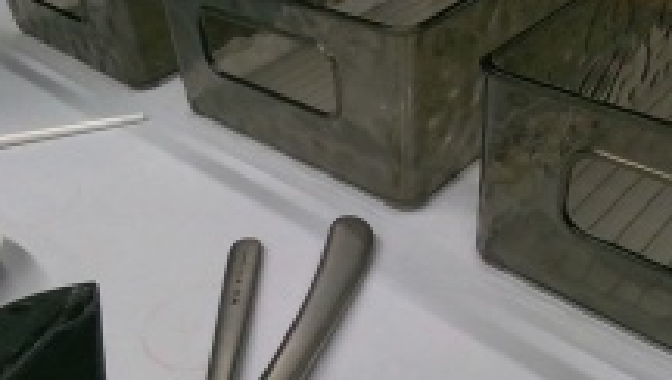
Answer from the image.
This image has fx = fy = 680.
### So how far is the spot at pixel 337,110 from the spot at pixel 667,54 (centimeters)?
17.1

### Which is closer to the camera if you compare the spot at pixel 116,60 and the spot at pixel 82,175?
spot at pixel 82,175

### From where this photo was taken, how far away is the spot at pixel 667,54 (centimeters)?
32.7

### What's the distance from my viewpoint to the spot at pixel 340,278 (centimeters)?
23.7

